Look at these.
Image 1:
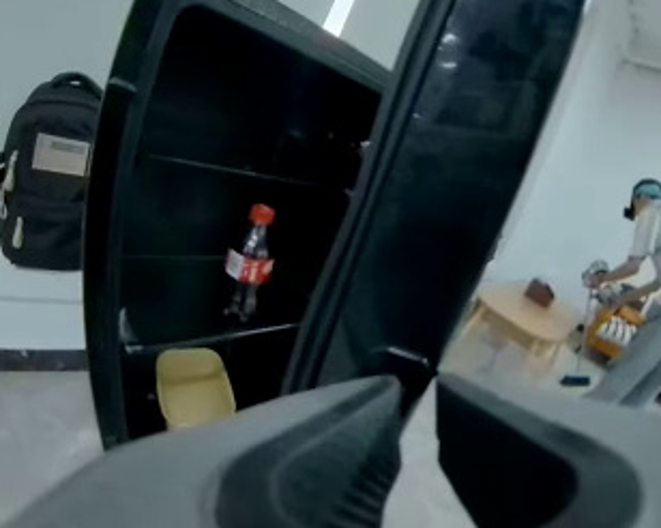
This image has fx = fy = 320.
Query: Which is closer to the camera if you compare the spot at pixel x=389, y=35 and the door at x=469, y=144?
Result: the door at x=469, y=144
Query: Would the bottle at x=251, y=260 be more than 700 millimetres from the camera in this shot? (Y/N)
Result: N
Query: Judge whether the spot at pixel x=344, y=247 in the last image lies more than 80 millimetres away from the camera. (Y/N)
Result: Y
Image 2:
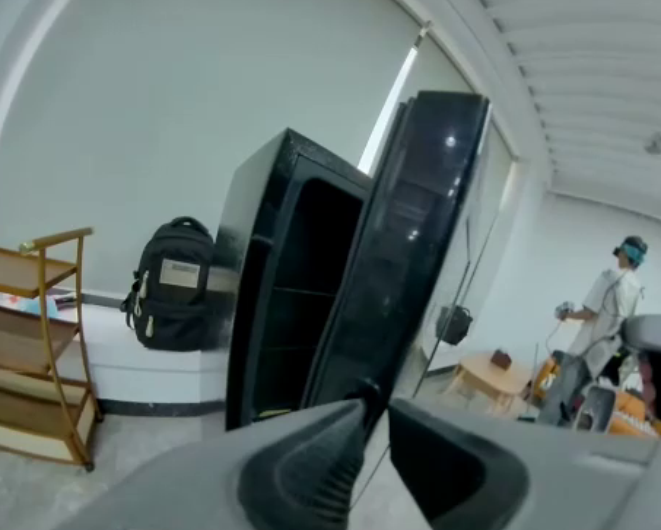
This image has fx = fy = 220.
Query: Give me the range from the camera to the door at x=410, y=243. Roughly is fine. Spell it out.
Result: one hundred one millimetres
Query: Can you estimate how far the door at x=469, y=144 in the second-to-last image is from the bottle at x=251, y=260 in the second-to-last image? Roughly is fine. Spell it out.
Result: three hundred seventy-seven millimetres
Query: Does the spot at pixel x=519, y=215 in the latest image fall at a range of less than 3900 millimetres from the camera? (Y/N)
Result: Y
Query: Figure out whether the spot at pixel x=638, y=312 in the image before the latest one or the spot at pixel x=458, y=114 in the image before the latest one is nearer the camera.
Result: the spot at pixel x=458, y=114 in the image before the latest one
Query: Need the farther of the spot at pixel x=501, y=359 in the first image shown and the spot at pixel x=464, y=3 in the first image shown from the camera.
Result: the spot at pixel x=501, y=359 in the first image shown
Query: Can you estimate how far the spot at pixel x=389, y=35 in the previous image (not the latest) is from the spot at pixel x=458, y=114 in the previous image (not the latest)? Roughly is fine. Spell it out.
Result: one thousand four hundred twelve millimetres
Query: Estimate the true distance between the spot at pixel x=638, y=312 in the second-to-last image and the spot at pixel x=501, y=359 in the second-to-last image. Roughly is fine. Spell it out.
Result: one thousand four hundred ninety-eight millimetres
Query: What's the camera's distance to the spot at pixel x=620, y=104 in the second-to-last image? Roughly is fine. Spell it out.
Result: two thousand one hundred fifty millimetres
